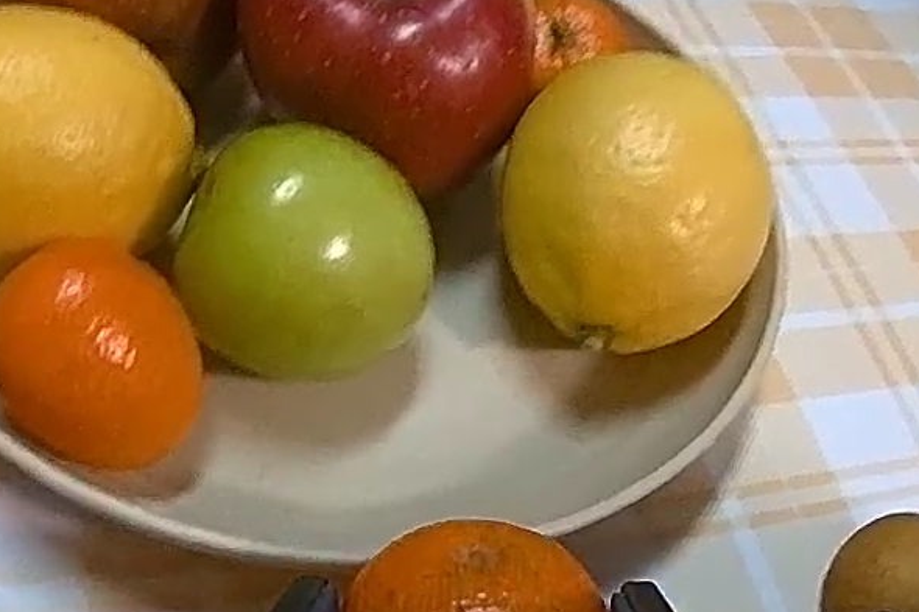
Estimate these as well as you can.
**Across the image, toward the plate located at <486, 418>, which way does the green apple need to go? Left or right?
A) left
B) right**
B

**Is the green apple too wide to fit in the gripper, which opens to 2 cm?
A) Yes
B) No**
A

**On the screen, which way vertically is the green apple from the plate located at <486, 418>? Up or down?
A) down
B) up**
B

